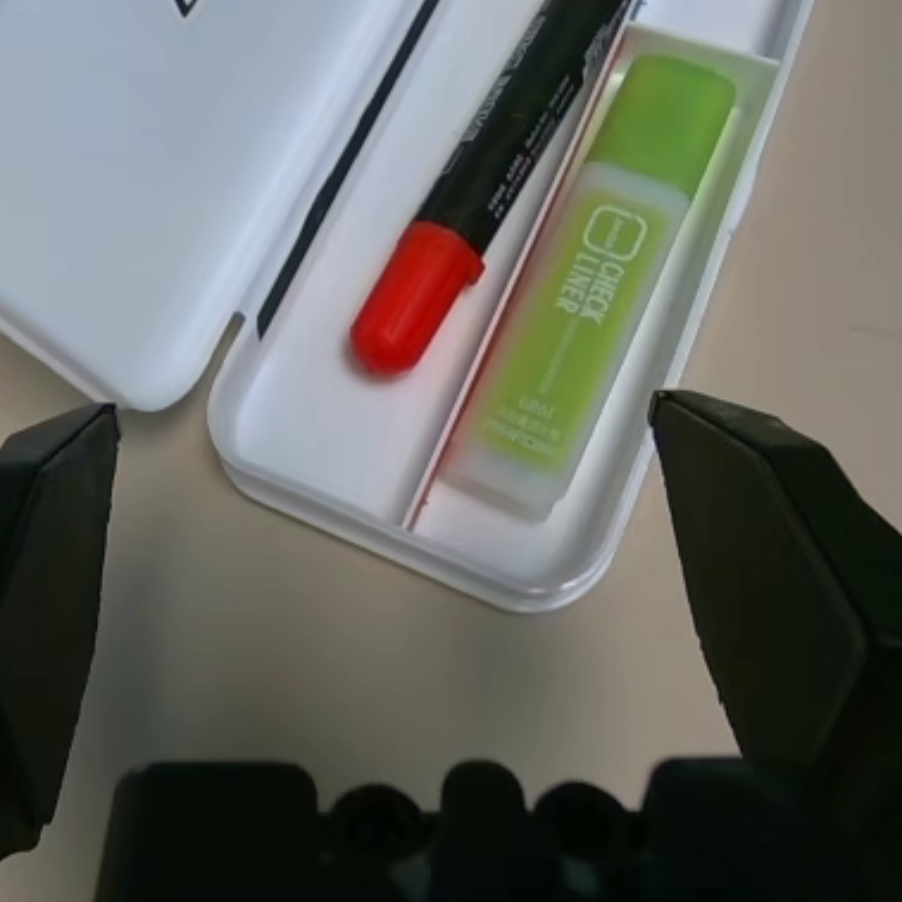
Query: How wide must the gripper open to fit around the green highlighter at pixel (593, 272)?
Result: Approximately 1.0 inches.
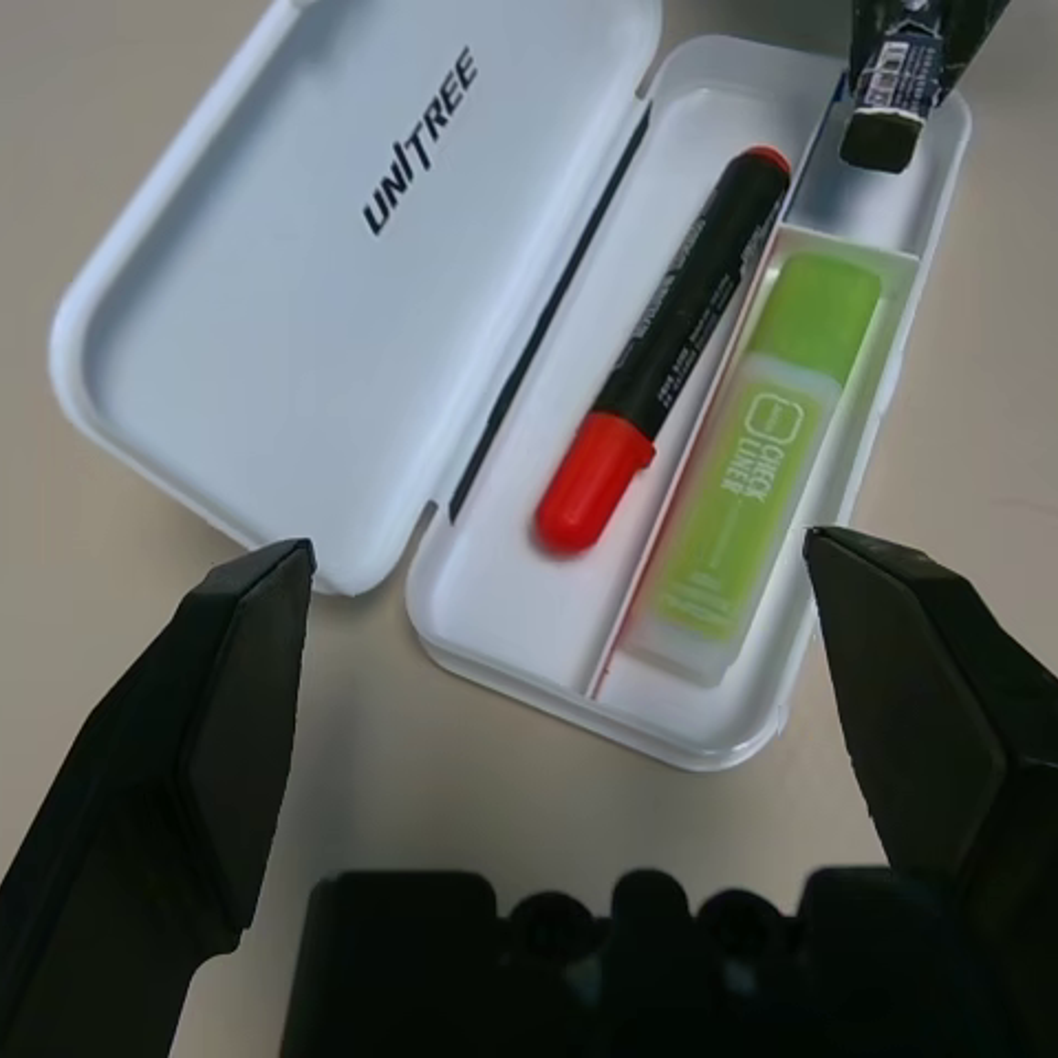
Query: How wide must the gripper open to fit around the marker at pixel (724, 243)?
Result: Approximately 0.7 inches.
